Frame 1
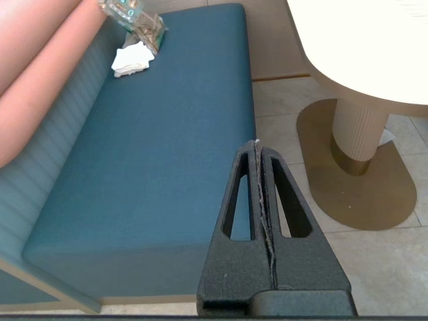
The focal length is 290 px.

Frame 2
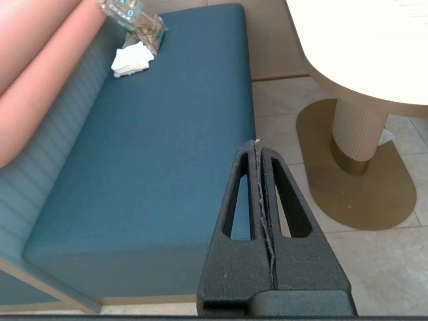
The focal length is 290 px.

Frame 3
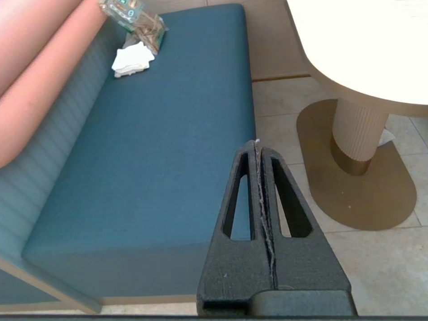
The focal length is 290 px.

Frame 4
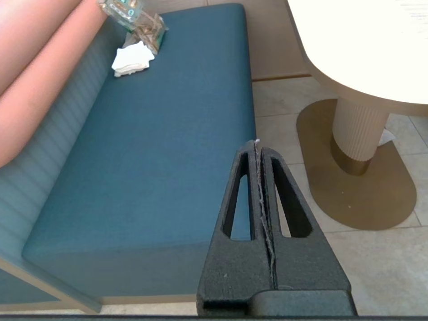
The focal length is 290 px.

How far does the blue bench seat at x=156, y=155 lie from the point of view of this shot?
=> 0.757 m.
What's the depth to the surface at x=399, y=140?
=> 1.232 m.
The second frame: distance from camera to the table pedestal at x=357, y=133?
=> 1.016 m.
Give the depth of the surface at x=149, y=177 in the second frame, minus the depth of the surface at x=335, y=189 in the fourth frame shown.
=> -0.414 m.
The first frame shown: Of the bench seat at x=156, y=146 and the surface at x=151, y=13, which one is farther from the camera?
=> The surface at x=151, y=13.
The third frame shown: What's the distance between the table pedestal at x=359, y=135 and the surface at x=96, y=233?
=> 0.893 m.
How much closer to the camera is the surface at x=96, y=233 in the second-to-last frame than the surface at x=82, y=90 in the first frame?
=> 0.297 m.
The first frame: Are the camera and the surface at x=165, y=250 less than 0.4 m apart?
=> No.
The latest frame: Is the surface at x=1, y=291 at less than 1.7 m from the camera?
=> Yes.
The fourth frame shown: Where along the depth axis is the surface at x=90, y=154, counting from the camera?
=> 0.806 m.
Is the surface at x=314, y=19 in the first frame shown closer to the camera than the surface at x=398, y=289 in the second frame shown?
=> Yes.
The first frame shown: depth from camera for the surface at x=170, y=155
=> 0.746 m.
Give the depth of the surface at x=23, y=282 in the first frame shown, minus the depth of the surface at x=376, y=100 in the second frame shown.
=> 0.400 m.
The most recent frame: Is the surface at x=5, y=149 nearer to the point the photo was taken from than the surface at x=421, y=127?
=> Yes.
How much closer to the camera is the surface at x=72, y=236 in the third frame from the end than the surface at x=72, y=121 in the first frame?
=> 0.228 m.
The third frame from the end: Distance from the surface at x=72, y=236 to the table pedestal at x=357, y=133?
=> 0.934 m.
